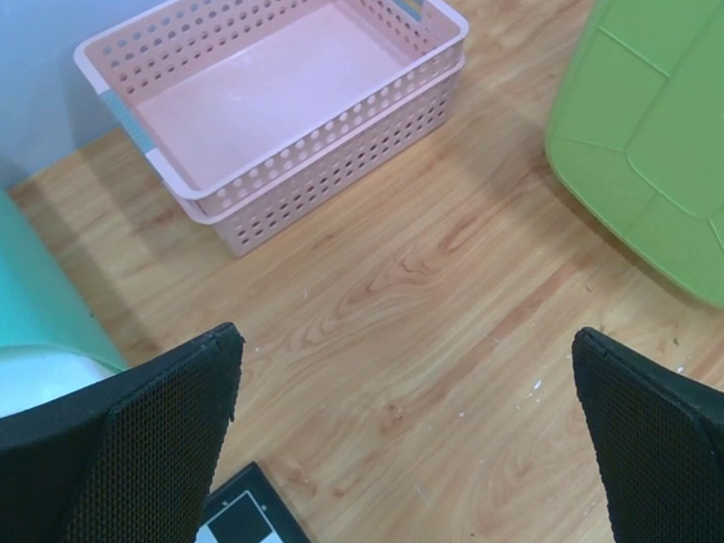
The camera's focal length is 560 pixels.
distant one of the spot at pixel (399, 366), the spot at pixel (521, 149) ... The spot at pixel (521, 149).
